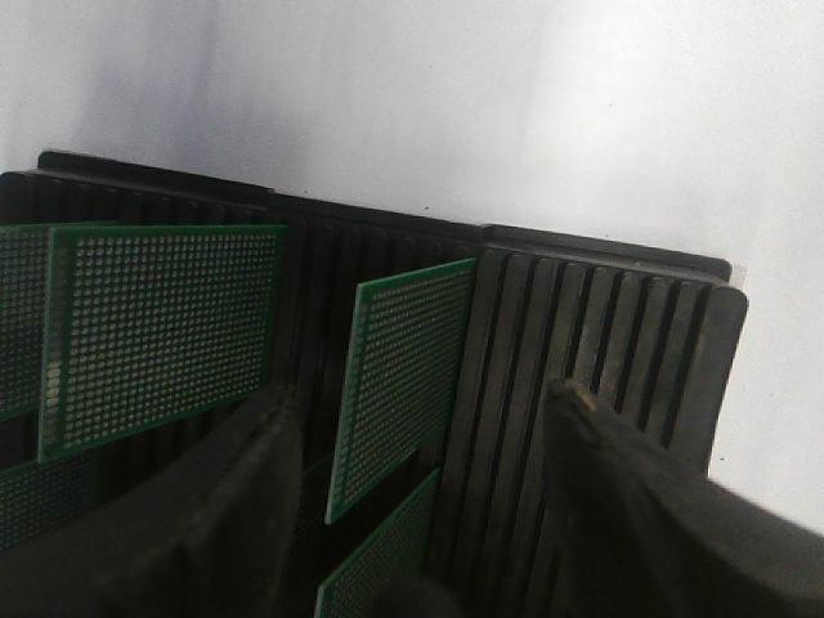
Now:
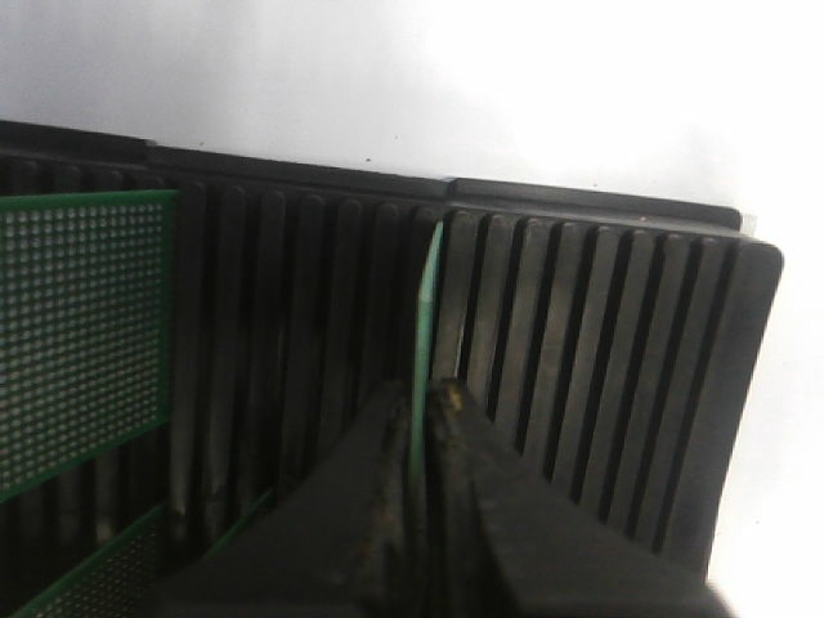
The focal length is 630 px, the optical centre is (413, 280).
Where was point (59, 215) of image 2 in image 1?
[208, 239]
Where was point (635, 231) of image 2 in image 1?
[625, 272]
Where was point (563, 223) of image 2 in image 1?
[567, 263]
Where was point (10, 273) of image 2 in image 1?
[174, 274]
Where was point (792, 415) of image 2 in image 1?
[780, 442]
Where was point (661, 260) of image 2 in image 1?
[645, 297]
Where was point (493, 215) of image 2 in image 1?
[513, 254]
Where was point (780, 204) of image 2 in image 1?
[770, 259]
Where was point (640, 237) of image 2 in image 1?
[628, 277]
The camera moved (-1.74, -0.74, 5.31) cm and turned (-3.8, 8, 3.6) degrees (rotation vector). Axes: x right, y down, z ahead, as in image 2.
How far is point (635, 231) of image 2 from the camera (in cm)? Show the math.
In image 1: (625, 272)
Lens distortion: small
With the camera's turn undone = (625, 272) rotated by (3.8, -8, -3.6) degrees = (529, 221)
Disparity in x = 529 - 635 = -106 px
Pixels from centre = 529 - 413 = 116 px
Depth = (focal length * move right - pixels from centre * move ahead) / disparity = (630 * (-1.74) - 116 * 5.31) / (-106) = (-1096.2 - 615.96) / (-106) = -1712.16 / (-106) = 16.2 cm
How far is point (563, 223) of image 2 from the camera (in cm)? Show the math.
In image 1: (567, 263)
Lens distortion: small
With the camera's turn undone = (567, 263) rotated by (3.8, -8, -3.6) degrees = (474, 215)
Disparity in x = 474 - 563 = -89 px
Pixels from centre = 474 - 413 = 61 px
Depth = (focal length * move right - pixels from centre * move ahead) / disparity = (630 * (-1.74) - 61 * 5.31) / (-89) = (-1096.2 - 323.91) / (-89) = -1420.11 / (-89) = 16.0 cm
